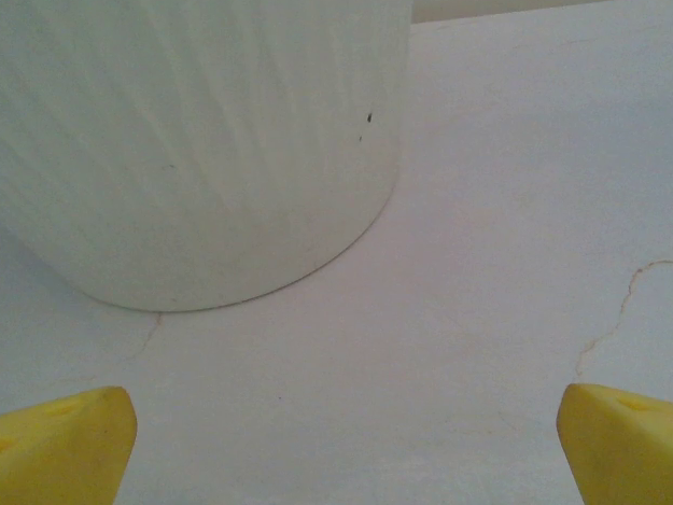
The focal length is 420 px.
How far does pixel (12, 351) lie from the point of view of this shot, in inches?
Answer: The camera is 7.6 in from pixel (12, 351).
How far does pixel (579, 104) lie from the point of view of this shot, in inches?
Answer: Maybe 10.8 in.
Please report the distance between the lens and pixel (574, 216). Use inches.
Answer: Somewhere near 8.3 in.
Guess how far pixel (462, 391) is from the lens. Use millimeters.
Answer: Approximately 161 mm.
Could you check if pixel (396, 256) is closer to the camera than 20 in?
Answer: yep
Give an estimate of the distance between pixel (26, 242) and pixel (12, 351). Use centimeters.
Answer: Somewhere around 5.9 cm.
